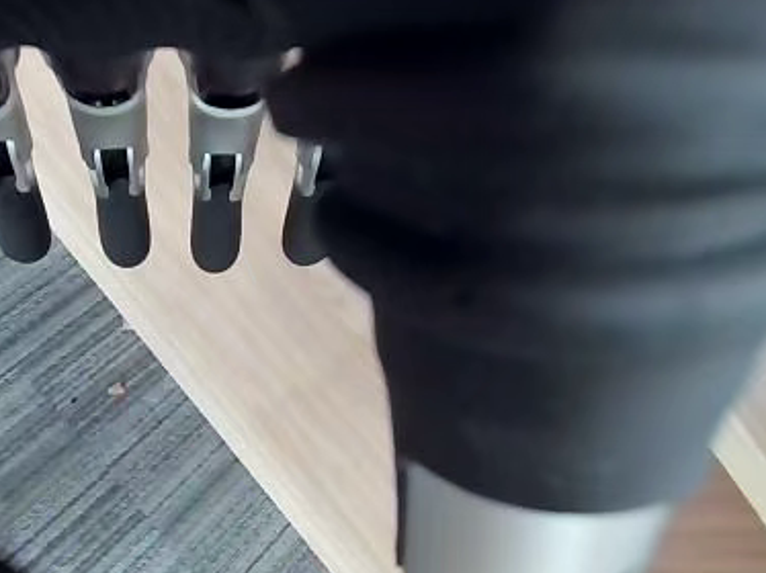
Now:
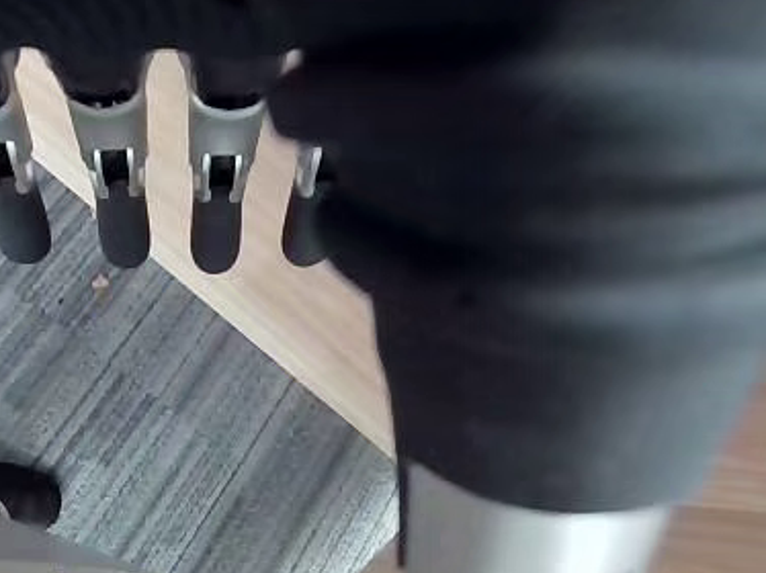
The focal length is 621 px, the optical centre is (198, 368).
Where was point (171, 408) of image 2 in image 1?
[158, 529]
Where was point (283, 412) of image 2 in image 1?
[273, 557]
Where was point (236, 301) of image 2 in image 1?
[243, 432]
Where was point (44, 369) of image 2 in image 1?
[41, 464]
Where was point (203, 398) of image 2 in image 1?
[194, 525]
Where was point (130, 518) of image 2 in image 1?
out of view
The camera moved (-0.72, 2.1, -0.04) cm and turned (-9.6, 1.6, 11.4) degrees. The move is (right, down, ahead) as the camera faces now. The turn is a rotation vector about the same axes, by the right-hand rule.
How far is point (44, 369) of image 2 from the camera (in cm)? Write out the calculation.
In image 1: (41, 464)
Lens distortion: small
Without the rotation = (41, 464) rotated by (9.6, -1.6, -11.4) degrees = (37, 391)
Disparity in y = 391 - 369 = 22 px
Pixels from centre = 391 - 368 = 23 px
Depth = (focal length * move down - pixels from centre * move ahead) / disparity = (621 * 2.1 - 23 * (-0.04)) / 22 = (1304.1 - (-0.92)) / 22 = 1305.02 / 22 = 59.3 cm
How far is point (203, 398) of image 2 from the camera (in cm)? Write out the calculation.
In image 1: (194, 525)
Lens distortion: small
Without the rotation = (194, 525) rotated by (9.6, -1.6, -11.4) degrees = (197, 418)
Disparity in y = 418 - 398 = 20 px
Pixels from centre = 418 - 368 = 50 px
Depth = (focal length * move down - pixels from centre * move ahead) / disparity = (621 * 2.1 - 50 * (-0.04)) / 20 = (1304.1 - (-2)) / 20 = 1306.1 / 20 = 65.3 cm
